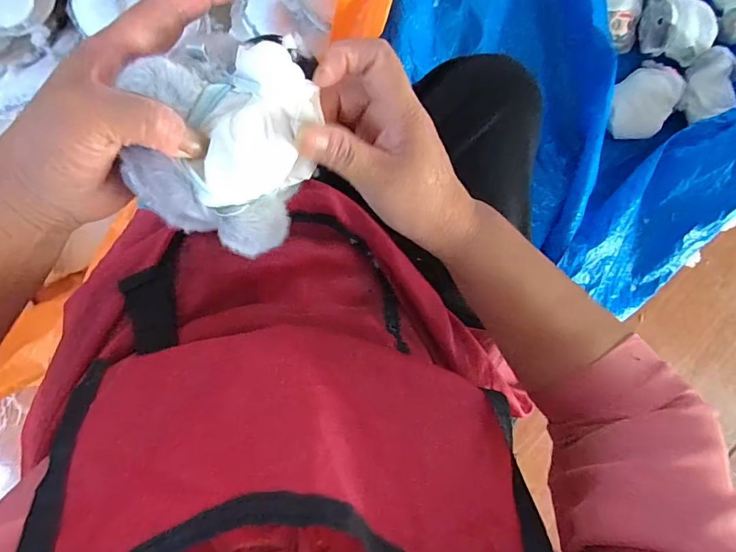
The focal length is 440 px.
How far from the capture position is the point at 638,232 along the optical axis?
866 mm

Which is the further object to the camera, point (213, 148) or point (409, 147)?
point (409, 147)

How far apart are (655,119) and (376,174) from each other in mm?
831

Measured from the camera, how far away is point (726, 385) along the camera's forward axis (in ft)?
3.123

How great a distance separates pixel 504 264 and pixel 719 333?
956 millimetres

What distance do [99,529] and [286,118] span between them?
0.204 meters

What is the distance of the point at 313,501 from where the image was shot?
15.9 cm

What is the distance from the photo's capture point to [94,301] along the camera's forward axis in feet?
1.190

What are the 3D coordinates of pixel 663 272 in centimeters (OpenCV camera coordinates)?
(59.3, -0.6, 88.9)

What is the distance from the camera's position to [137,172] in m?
0.229

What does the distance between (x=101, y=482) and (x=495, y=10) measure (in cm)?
91.3

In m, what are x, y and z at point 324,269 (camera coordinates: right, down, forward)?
(-0.039, -0.006, 0.395)

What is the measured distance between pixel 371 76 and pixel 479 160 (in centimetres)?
19.2

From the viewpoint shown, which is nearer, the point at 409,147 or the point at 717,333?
the point at 409,147

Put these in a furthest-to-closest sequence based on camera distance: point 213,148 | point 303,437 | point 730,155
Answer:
point 730,155
point 213,148
point 303,437

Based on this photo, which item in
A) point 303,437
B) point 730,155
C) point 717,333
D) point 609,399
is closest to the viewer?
point 303,437

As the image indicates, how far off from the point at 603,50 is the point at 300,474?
881mm

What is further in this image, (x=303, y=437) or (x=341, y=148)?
(x=341, y=148)

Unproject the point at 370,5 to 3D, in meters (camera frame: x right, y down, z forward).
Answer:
(0.003, -0.346, 0.566)

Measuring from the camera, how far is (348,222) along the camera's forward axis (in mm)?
412

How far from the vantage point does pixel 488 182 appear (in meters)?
0.410

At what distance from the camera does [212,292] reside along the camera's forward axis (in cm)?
36.2

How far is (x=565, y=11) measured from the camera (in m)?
0.814
